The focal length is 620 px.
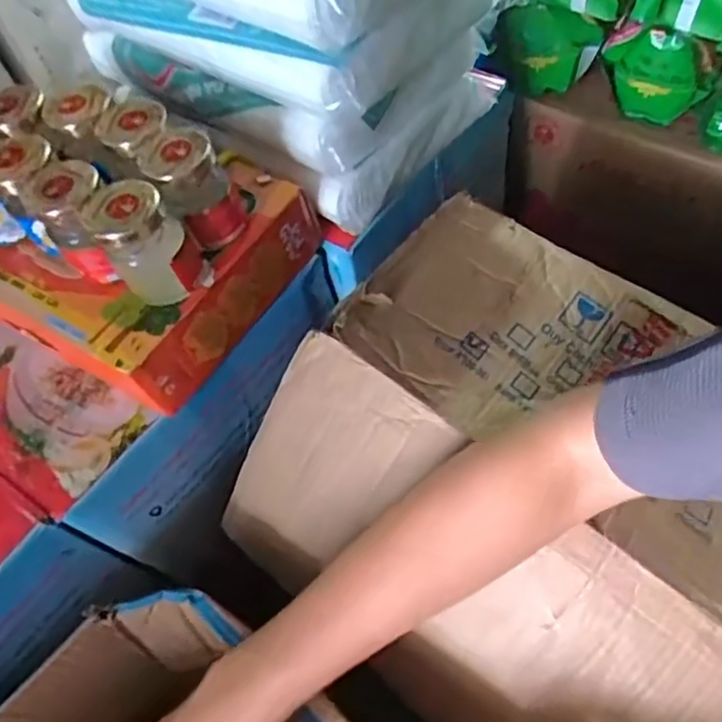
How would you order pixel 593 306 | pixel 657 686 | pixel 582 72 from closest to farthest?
pixel 657 686
pixel 593 306
pixel 582 72

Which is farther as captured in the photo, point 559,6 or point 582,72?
point 582,72

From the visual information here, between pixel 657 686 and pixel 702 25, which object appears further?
pixel 702 25

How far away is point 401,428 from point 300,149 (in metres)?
0.235

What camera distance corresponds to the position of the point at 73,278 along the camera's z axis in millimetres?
490

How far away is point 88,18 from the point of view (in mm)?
563

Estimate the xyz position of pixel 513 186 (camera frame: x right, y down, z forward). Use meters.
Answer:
(0.210, -0.238, 0.832)

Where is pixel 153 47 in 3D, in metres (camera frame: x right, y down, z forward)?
(-0.164, -0.254, 0.535)

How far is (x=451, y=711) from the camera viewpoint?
456 mm

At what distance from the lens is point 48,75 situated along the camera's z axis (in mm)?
606

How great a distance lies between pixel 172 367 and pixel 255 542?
0.530 ft

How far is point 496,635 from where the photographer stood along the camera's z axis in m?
0.426

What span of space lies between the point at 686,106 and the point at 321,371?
51.7 centimetres

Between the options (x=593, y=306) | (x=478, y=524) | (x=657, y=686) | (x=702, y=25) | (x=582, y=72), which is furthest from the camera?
(x=582, y=72)

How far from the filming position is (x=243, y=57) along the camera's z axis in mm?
466

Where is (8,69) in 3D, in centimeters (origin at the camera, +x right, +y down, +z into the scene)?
(-29.4, -24.8, 57.9)

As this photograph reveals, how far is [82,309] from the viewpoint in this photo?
18.47 inches

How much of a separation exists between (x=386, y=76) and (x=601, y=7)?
28.6 cm

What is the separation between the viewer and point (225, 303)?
479mm

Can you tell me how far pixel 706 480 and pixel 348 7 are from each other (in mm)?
348

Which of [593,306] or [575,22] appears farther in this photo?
[575,22]

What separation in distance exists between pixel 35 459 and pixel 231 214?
0.742 feet

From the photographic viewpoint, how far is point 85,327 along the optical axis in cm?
46.0
